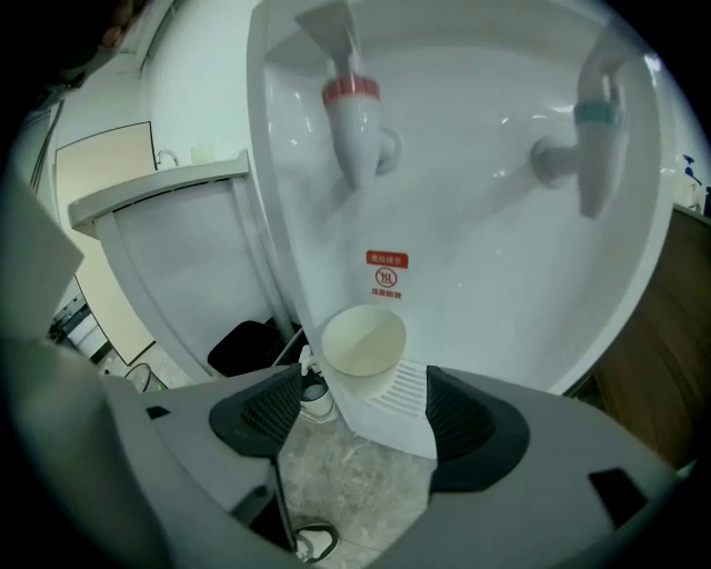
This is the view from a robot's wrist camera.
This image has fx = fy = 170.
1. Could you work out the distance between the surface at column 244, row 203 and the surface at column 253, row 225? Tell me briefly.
Looks like 7.5 centimetres.
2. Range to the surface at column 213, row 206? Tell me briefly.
Roughly 37.9 centimetres from the viewpoint.
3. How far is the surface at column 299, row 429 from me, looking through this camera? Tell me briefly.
That's 41.8 centimetres.
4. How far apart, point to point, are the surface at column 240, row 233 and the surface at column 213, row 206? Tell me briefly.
12.1 centimetres
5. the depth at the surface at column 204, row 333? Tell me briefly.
I'd estimate 40.4 centimetres.
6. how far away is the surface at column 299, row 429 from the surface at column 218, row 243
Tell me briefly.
63.2 centimetres or so.
